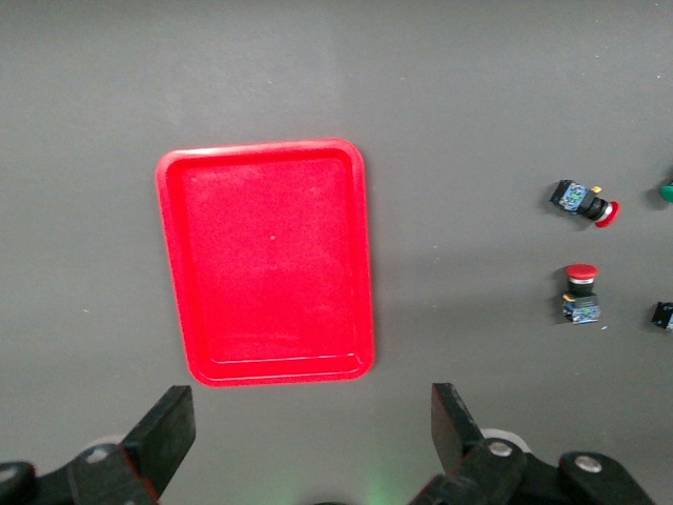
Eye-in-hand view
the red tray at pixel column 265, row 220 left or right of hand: left
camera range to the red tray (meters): 0.554
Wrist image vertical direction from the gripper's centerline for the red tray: up
